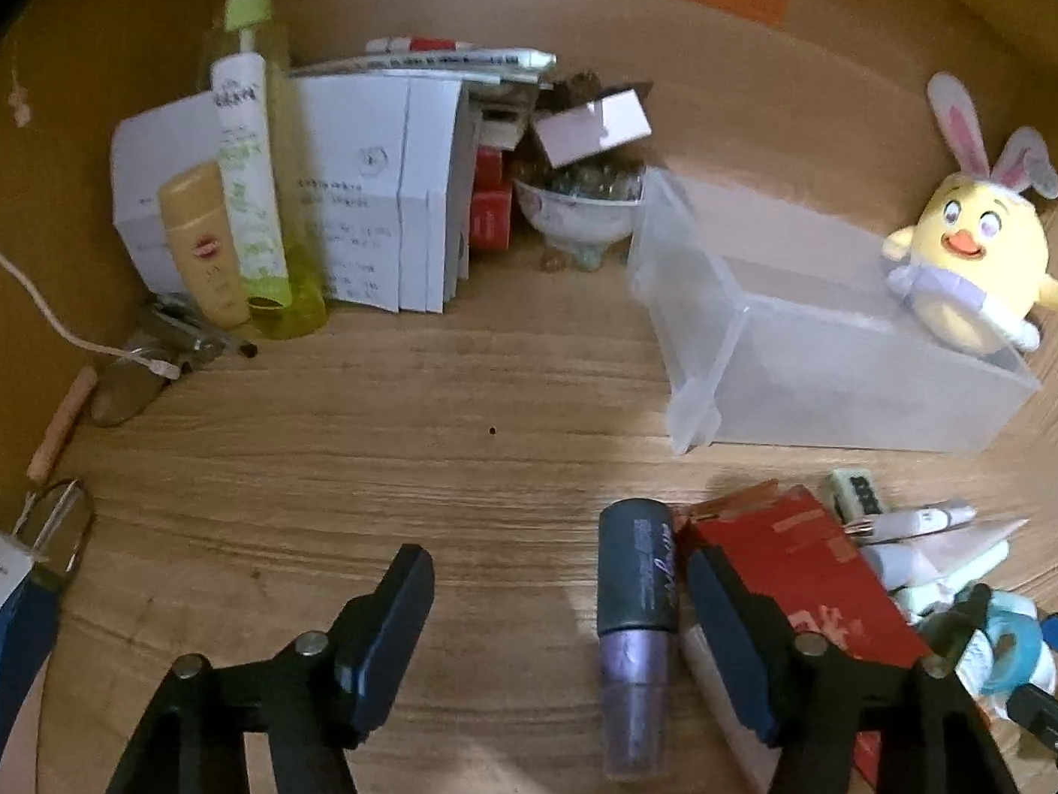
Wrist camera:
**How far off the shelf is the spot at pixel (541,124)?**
10 cm

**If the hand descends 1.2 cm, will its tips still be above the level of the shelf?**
Yes

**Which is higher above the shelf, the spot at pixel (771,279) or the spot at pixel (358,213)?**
The spot at pixel (358,213)

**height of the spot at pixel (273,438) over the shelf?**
0 cm

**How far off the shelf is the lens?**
15 cm

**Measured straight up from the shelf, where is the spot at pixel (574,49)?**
15 cm

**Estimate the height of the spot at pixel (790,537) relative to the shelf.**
3 cm

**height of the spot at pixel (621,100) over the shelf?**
12 cm

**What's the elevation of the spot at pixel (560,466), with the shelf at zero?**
0 cm

